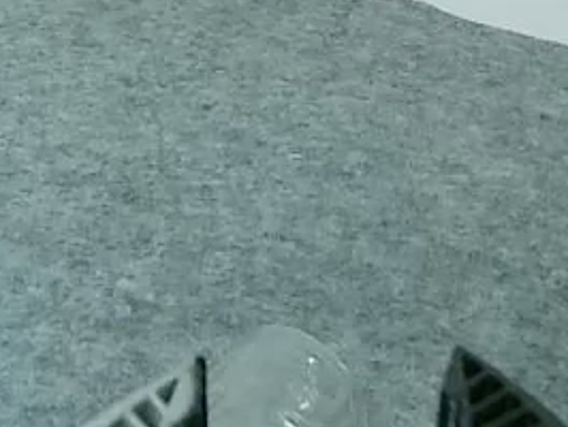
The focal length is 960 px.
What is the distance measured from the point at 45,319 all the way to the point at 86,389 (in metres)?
0.032

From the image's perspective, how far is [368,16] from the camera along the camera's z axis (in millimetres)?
467

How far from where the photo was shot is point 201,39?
1.442ft

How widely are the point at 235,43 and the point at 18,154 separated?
4.73 inches

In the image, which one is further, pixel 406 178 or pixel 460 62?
pixel 460 62

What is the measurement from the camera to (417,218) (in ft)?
1.164

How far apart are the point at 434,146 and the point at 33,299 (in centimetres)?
17.2

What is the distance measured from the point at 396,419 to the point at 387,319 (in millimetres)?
41

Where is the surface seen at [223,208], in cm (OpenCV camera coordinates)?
(-2.2, -0.2, 35.1)

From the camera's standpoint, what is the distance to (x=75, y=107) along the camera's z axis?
392mm

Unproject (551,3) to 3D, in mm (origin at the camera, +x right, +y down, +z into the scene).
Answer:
(128, -100, 459)

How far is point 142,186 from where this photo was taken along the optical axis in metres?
0.357

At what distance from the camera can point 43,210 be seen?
13.48 inches

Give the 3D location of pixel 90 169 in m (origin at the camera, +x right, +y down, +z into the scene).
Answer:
(-0.072, -0.016, 0.362)

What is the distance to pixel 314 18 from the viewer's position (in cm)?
46.3

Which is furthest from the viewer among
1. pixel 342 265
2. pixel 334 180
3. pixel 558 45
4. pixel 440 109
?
pixel 558 45

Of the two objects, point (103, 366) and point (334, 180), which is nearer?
point (103, 366)

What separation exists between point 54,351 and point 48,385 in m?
0.013

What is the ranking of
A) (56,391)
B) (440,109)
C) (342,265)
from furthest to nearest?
(440,109) → (342,265) → (56,391)

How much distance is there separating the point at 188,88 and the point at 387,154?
9.0 cm

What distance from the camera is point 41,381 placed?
0.285 metres

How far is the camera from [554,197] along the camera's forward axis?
0.372m

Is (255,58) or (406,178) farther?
(255,58)
